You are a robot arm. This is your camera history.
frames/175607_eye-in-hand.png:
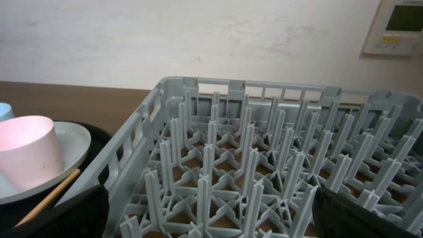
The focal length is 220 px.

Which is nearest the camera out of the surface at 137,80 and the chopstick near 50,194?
The chopstick near 50,194 is closer.

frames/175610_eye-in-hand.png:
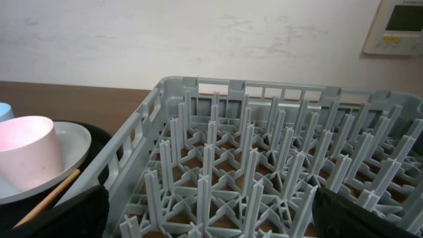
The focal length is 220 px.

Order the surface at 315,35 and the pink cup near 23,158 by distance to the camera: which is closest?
The pink cup near 23,158, it seems.

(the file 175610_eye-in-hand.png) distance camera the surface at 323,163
350 mm or so.

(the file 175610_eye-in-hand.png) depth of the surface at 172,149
That's 346 mm.

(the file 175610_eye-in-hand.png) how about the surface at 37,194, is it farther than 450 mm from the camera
no

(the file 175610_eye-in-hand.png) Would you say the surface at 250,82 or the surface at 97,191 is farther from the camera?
My answer is the surface at 250,82.

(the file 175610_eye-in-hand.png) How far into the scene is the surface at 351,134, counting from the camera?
405 mm.

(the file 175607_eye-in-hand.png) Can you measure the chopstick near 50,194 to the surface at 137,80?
roughly 408 mm

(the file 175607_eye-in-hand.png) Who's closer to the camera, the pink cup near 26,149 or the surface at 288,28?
The pink cup near 26,149 is closest.

